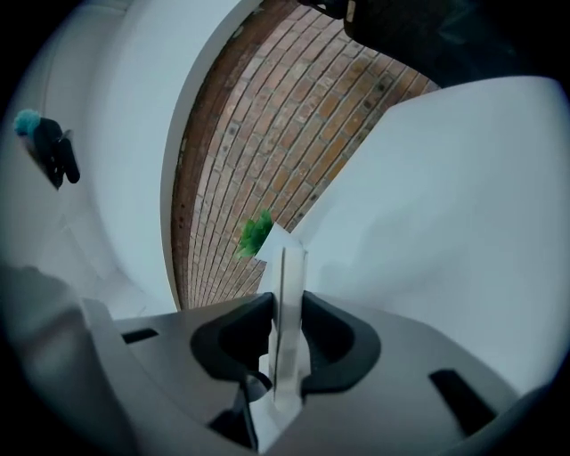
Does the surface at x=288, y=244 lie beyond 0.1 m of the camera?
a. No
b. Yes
b.
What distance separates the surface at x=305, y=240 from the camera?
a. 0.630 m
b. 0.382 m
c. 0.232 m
b.
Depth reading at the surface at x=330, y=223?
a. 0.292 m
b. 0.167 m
a.
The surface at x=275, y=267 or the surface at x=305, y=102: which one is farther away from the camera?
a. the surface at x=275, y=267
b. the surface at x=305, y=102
b.
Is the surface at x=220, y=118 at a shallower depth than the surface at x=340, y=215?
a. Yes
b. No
b.
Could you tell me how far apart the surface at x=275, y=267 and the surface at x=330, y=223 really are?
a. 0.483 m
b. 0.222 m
b.
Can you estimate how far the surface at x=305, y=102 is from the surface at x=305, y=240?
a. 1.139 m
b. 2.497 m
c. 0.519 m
c.
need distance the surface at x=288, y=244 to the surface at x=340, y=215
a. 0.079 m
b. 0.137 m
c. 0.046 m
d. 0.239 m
b.
